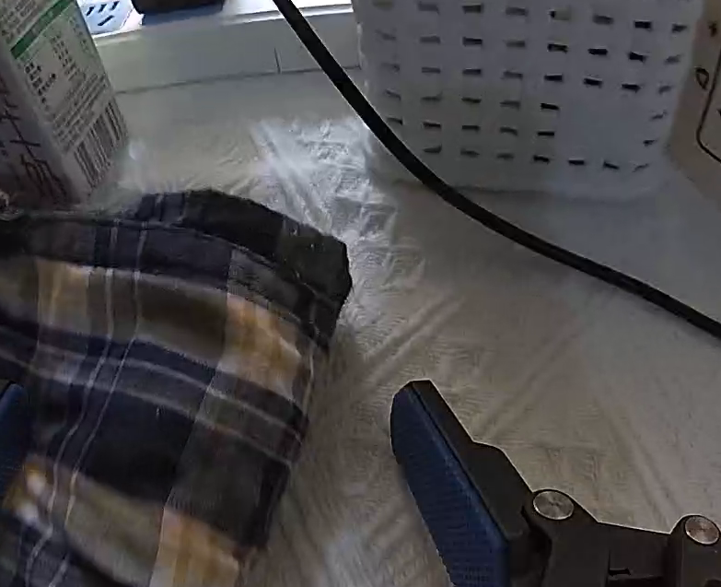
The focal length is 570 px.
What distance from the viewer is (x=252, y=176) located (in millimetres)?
186

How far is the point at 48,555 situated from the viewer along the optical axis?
8.2 cm

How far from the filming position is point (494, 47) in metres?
0.120

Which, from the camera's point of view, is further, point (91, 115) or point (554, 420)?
point (91, 115)

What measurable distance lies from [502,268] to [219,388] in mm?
89

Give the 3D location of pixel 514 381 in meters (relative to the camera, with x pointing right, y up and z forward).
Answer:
(0.039, -0.022, 0.138)

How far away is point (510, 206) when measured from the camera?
16.2 centimetres

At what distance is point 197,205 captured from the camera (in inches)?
4.59

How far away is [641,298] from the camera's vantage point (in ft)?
0.479

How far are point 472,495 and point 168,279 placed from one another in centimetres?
7.0

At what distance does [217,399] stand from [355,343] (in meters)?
0.051

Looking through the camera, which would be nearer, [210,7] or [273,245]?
[273,245]

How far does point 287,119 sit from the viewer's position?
0.201 metres

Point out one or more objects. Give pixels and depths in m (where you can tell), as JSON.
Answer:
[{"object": "pants", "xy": [78, 329], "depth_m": 0.106}, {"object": "black cable", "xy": [487, 215]}]

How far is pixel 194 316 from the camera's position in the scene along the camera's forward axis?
0.349 feet

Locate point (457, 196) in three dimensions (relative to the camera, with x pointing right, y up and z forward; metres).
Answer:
(0.029, 0.027, 0.163)

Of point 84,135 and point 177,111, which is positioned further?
point 177,111

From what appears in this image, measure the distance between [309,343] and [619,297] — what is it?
3.47 inches
